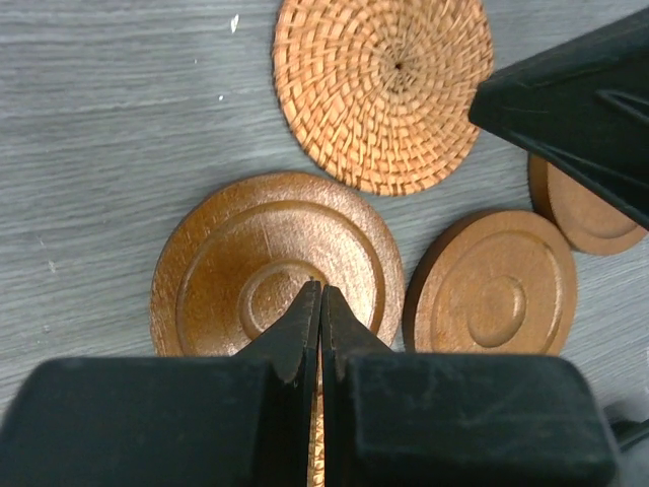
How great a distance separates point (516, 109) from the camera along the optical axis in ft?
0.378

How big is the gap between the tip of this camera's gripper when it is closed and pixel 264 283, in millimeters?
27

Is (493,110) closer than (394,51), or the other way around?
(493,110)

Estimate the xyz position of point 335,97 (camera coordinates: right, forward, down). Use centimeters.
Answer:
(0.4, 16.2, -6.0)

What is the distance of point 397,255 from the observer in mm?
182

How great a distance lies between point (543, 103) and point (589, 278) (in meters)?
0.179

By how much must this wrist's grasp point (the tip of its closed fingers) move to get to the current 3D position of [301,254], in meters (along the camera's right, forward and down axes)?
(-0.008, 0.019, -0.013)

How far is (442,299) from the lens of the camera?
195 mm

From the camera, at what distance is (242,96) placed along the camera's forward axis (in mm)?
155

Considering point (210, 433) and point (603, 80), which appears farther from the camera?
point (603, 80)

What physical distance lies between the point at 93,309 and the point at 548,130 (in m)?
0.167

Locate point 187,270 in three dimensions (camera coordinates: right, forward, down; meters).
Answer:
(-0.052, 0.149, 0.010)

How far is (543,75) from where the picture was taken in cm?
10.5

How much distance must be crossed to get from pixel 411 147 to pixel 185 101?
0.317ft

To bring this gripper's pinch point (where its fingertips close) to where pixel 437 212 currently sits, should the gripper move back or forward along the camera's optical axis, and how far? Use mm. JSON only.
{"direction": "forward", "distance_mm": 47}

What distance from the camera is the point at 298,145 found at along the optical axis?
16.6cm

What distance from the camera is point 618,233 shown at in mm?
229

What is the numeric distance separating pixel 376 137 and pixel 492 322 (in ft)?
0.390

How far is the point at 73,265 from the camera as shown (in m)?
0.145

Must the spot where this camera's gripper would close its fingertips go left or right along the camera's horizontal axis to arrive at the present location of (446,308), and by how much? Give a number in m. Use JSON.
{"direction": "right", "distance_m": 0.063}

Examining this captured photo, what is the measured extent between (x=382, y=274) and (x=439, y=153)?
6.2 cm

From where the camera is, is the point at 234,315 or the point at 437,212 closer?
the point at 234,315

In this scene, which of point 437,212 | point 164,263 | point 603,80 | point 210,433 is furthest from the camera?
point 437,212

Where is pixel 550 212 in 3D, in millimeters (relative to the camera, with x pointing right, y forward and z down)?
(120, 209, -17)

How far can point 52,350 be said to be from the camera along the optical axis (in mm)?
147

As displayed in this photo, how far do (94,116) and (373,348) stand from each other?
0.414 ft

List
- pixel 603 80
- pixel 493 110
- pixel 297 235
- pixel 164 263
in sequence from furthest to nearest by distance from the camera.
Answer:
pixel 297 235 → pixel 164 263 → pixel 493 110 → pixel 603 80
